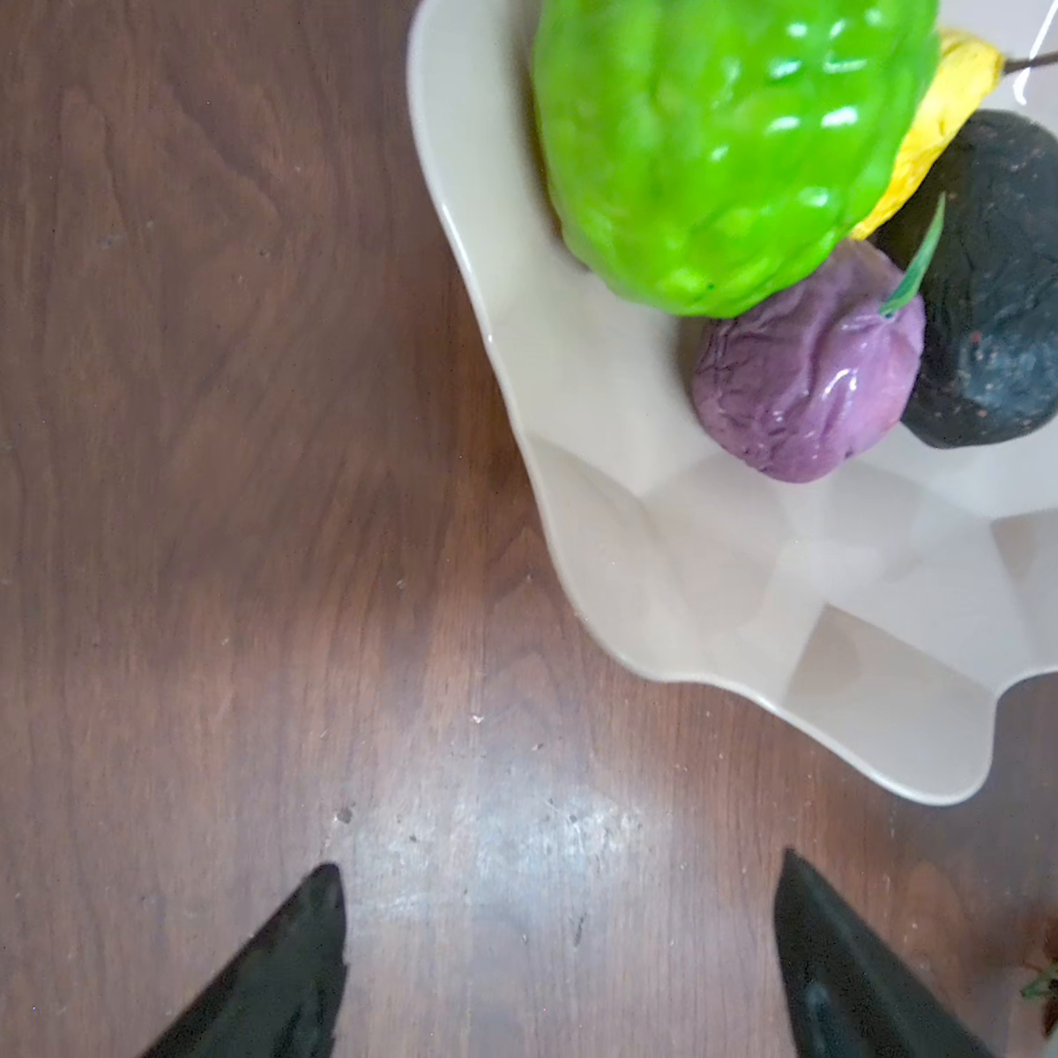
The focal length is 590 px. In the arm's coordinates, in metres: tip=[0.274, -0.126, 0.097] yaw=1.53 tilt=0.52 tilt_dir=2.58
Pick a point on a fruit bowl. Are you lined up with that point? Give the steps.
Fruit bowl: at (869, 597)
Where the gripper would land: (481, 721)
Offset right in the image ~ 0.114 m
Offset up in the image ~ 0.034 m
Image right, in the arm's axes = (cos(yaw), sin(yaw)) = (cos(1.53), sin(1.53)) = (0.041, 0.999)
Image up, in the arm's axes = (-sin(yaw), cos(yaw)) = (-0.999, 0.041)
Move = offset right * image right + offset up * image up = 0.114 * (0.041, 0.999) + 0.034 * (-0.999, 0.041) = (-0.029, 0.115) m
New position = tip + move = (0.274, -0.126) + (-0.029, 0.115) = (0.245, -0.011) m
Length of the move = sqrt((-0.029)**2 + 0.115**2) = 0.119 m
Lined up (within 0.02 m)? 0.119 >= 0.02, so no
